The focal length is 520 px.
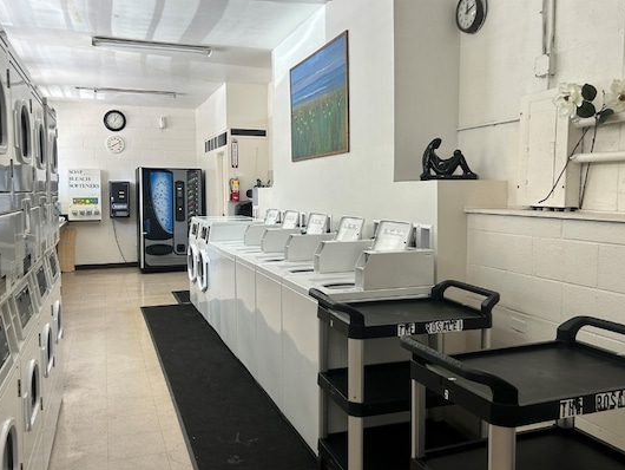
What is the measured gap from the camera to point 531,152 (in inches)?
103

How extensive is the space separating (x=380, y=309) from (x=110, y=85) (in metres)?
6.42

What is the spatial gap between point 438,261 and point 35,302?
2.01 m

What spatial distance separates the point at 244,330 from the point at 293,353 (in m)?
1.15

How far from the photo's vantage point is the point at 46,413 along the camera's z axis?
2604 millimetres

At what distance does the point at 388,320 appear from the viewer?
2296 millimetres

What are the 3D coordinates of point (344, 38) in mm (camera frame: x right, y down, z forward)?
(244, -1476, 3910)

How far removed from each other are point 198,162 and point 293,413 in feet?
24.2

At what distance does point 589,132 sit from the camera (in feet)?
7.88

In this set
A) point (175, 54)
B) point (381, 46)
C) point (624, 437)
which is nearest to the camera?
point (624, 437)

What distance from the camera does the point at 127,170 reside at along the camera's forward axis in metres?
9.37

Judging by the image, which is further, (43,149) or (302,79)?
(302,79)

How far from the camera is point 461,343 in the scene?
2922mm

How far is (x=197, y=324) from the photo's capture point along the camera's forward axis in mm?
5529

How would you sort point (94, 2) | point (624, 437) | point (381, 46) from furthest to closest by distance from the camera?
point (94, 2), point (381, 46), point (624, 437)

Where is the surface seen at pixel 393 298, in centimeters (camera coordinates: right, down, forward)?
(42, 33, 272)

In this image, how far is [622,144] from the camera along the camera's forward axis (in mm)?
2248

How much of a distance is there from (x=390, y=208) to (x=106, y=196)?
730 centimetres

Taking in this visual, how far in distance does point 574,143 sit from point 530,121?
0.95 feet

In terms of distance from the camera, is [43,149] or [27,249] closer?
[27,249]

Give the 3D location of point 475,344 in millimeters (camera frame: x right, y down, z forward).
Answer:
(904, 603, 2900)

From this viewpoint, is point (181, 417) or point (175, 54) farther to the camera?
point (175, 54)

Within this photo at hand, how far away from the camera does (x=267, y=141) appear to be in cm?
771
